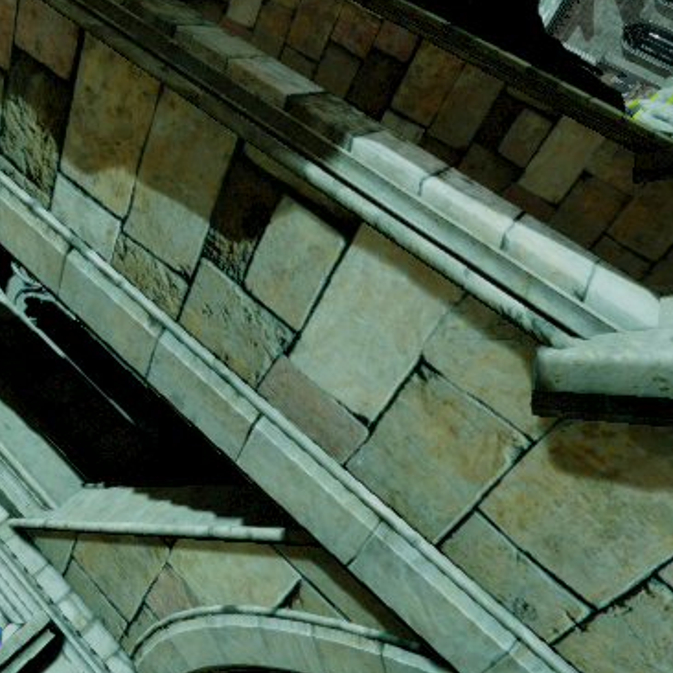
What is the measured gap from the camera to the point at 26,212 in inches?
160

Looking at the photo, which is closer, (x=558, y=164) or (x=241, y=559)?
(x=241, y=559)

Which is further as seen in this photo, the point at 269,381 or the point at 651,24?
the point at 651,24

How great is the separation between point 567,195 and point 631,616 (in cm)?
599

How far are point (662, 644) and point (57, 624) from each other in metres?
5.28

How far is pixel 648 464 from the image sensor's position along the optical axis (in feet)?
9.00

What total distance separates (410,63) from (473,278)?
255 inches

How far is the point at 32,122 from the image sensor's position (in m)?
3.74

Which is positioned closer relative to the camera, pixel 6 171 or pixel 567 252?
pixel 567 252

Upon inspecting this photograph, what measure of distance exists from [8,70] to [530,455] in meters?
4.02

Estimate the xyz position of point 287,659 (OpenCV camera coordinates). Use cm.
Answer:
(-39, 232, 457)

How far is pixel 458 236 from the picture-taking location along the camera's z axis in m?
2.80

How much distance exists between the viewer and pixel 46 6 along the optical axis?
129 inches

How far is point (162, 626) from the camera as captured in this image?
5348 mm

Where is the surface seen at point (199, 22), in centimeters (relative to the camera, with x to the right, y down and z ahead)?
(-83, -190, 329)

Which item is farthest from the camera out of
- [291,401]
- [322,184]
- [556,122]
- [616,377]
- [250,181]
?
[556,122]

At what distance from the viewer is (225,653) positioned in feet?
16.3

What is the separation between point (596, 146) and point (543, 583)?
19.7 feet

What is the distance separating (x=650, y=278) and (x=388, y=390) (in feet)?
19.7

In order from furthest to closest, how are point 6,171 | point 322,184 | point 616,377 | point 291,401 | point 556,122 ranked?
point 556,122 > point 6,171 > point 291,401 > point 322,184 > point 616,377

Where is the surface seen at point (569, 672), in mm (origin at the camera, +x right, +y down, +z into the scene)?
(1118, 1633, 3308)

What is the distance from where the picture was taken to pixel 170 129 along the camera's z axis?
3.22 metres

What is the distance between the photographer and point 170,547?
193 inches
